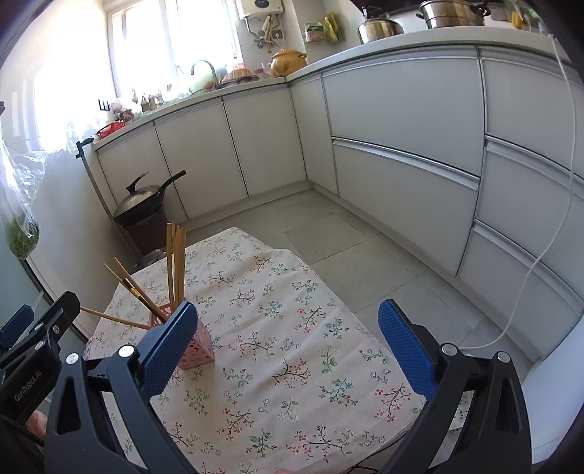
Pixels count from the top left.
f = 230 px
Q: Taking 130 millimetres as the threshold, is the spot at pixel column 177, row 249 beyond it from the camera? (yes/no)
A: Yes
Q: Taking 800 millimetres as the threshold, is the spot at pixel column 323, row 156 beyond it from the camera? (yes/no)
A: Yes
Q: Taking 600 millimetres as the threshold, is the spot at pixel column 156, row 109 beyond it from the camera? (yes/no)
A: Yes
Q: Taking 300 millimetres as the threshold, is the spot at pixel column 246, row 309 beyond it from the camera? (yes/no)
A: Yes
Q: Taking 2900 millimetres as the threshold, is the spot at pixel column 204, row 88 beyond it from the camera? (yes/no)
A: No
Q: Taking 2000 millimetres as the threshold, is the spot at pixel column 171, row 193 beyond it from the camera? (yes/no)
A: No
